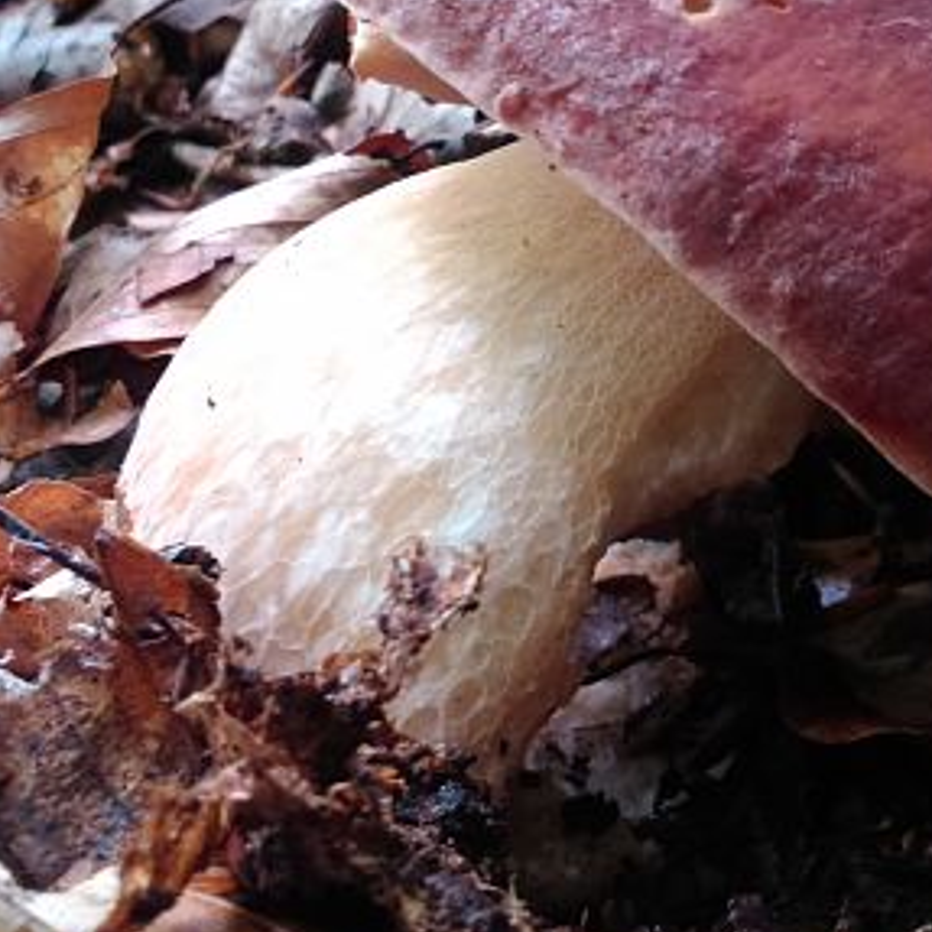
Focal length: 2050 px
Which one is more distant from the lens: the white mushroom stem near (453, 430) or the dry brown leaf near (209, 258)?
the dry brown leaf

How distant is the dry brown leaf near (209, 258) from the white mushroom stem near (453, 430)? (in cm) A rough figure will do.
8cm

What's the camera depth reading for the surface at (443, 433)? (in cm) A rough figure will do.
22cm

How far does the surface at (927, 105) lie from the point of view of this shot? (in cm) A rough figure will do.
20cm

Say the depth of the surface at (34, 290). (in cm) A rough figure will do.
30cm

